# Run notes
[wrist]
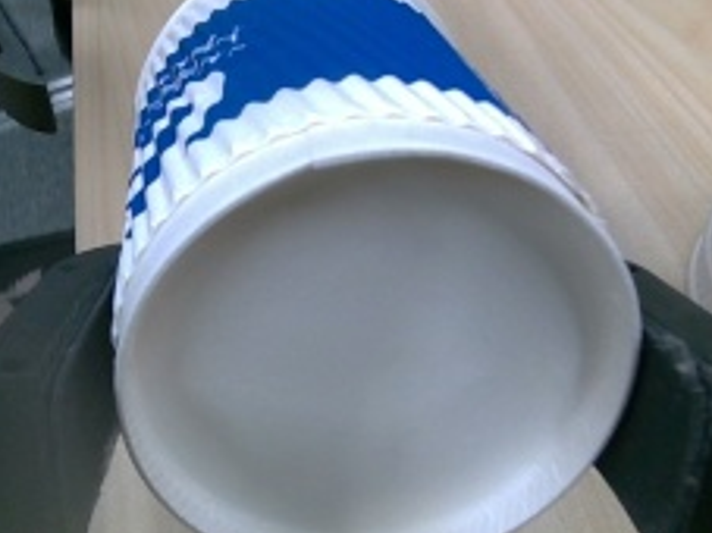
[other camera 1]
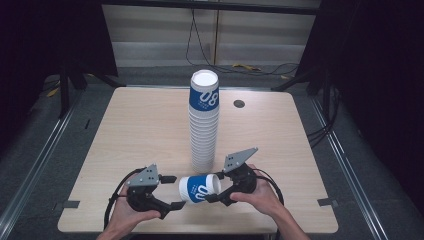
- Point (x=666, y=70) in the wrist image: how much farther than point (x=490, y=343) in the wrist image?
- 0.180 m.
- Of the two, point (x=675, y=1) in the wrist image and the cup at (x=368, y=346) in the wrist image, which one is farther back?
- Point (x=675, y=1) in the wrist image.
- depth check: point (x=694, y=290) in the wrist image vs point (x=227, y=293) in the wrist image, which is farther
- Point (x=694, y=290) in the wrist image.
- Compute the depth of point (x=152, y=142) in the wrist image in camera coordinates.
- 0.078 m.
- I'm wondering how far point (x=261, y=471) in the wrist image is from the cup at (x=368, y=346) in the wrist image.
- 0.019 m.
